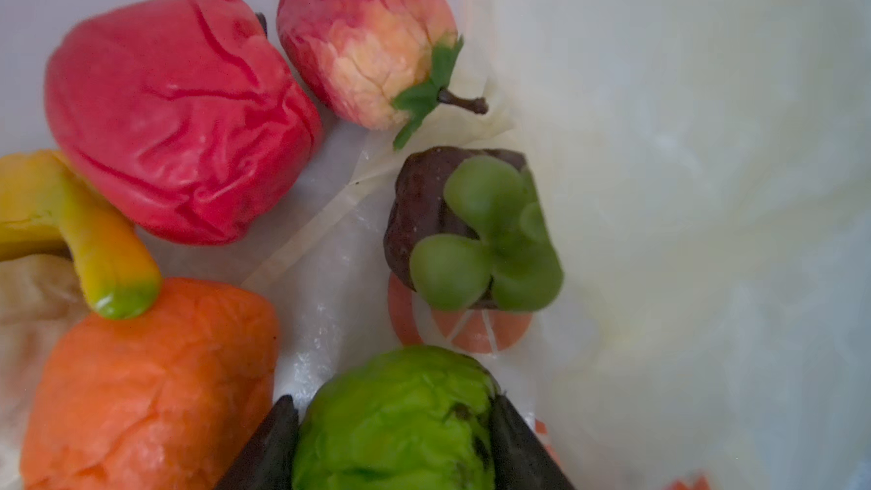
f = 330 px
If the green kiwi-like ball were put where the banana is and the banana where the green kiwi-like ball is, would the banana be moving away from the camera?
=> no
If the arm picks up the dark mangosteen and sets it down on the banana, is its sideways motion in the image leftward?
=> yes
To pass between the dark mangosteen and the banana without going around either, which side of the dark mangosteen should the fingers skim past, right or left?
=> left
If the rule is 'grab the banana unless it is closer to the camera than the green kiwi-like ball', should the banana be grabbed?
=> yes
